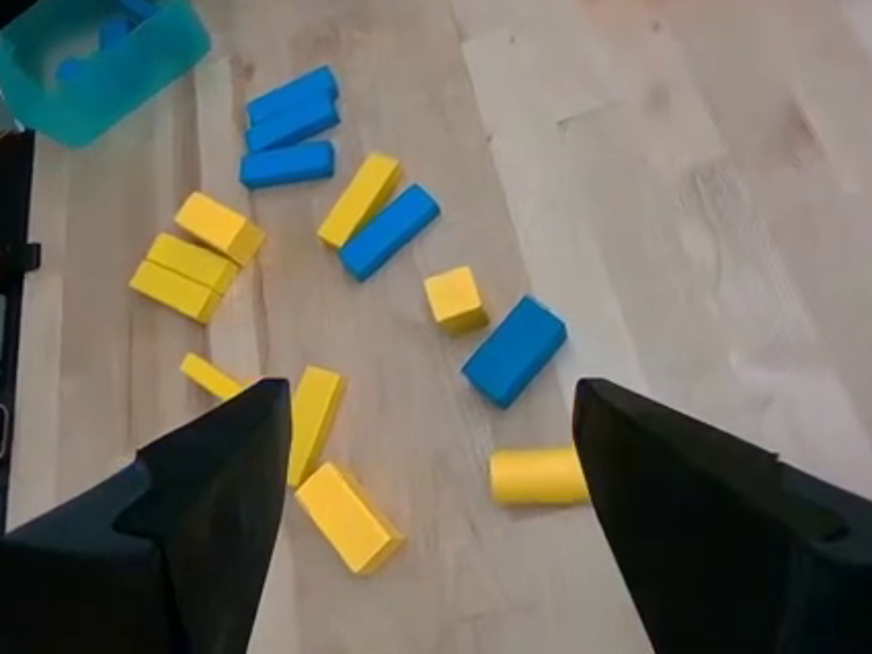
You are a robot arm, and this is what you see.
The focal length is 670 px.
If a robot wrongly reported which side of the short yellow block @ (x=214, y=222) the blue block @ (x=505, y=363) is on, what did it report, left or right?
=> left
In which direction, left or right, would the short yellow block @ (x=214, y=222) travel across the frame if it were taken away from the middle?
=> left
